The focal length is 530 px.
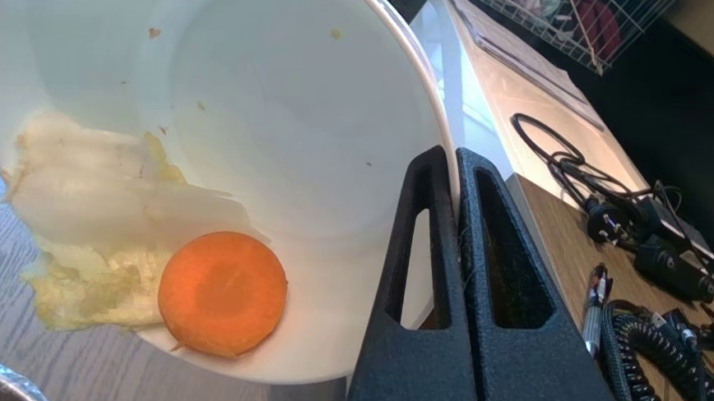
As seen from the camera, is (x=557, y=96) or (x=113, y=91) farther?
(x=557, y=96)

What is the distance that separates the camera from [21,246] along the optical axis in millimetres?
694

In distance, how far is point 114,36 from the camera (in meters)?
0.176

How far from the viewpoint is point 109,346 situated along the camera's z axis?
0.669m

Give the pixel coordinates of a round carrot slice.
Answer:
(222, 292)

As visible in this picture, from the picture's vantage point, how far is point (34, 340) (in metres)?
0.624

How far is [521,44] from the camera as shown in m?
0.856

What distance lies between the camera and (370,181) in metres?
0.179

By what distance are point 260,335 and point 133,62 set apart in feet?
0.329

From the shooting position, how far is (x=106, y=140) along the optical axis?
18.8 centimetres

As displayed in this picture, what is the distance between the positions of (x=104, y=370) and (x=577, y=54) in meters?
0.854

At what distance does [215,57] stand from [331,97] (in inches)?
1.71

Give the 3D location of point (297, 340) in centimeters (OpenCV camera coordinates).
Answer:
(-2.0, 4.7, 18.2)

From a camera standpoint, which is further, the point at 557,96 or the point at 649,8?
the point at 649,8

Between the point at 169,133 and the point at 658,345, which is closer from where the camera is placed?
the point at 169,133

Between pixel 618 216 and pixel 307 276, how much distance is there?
35.8 centimetres

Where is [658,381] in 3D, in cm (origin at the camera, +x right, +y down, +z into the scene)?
(19.7, 11.9, 33.2)

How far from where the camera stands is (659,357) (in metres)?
0.338
